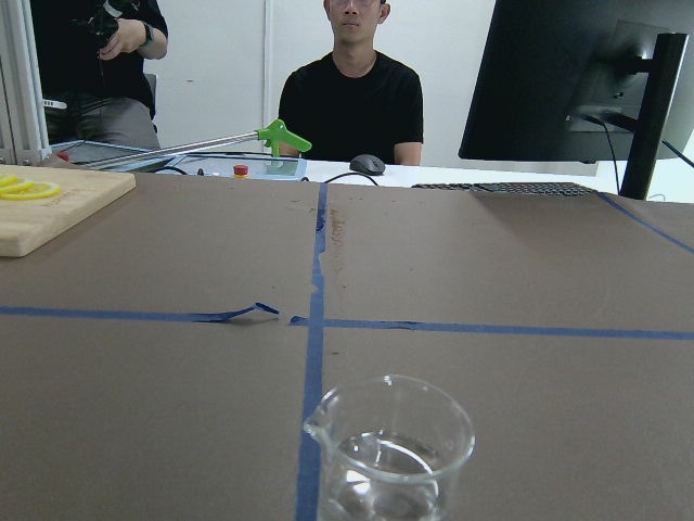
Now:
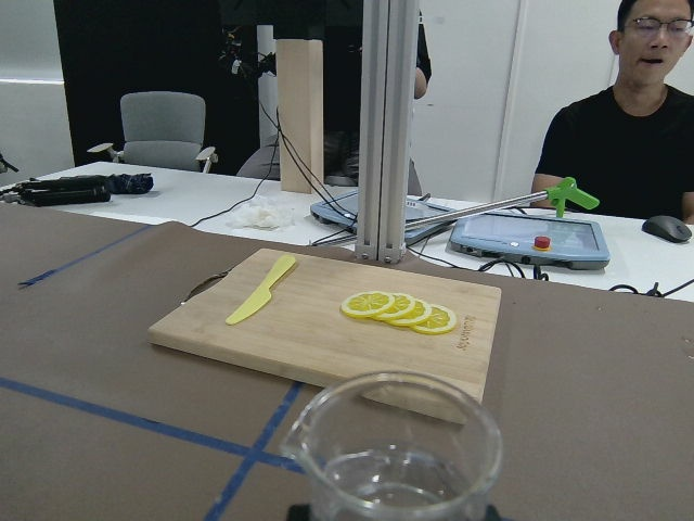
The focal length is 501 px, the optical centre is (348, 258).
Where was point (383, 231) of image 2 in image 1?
[17, 135]
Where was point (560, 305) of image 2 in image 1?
[195, 188]
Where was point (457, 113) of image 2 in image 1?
[218, 89]
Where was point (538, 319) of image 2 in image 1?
[164, 196]
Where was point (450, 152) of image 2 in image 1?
[216, 129]
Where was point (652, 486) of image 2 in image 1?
[176, 277]
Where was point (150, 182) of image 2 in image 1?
out of view
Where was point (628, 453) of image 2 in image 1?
[172, 261]
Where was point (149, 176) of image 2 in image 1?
out of view
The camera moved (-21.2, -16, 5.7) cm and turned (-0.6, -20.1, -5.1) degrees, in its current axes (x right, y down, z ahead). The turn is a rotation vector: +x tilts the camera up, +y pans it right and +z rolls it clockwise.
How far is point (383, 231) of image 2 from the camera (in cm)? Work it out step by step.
Match in image 1: (17, 135)
Lens distortion: small
With the camera's turn undone = (17, 135) rotated by (0.6, 20.1, 5.1) degrees = (239, 129)
Disparity in x = 239 - 383 = -144 px
Pixels from centre = 239 - 348 = -109 px
Depth = (focal length * move right - pixels from centre * move ahead) / disparity = (501 * (-21.2) - (-109) * 5.7) / (-144) = (-10621.2 - (-621.3)) / (-144) = -9999.9 / (-144) = 69.4 cm
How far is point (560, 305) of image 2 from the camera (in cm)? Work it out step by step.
Match in image 1: (195, 188)
Lens distortion: small
With the camera's turn undone = (195, 188) rotated by (0.6, 20.1, 5.1) degrees = (382, 180)
Disparity in x = 382 - 560 = -178 px
Pixels from centre = 382 - 348 = 34 px
Depth = (focal length * move right - pixels from centre * move ahead) / disparity = (501 * (-21.2) - 34 * 5.7) / (-178) = (-10621.2 - 193.8) / (-178) = -10815 / (-178) = 60.8 cm
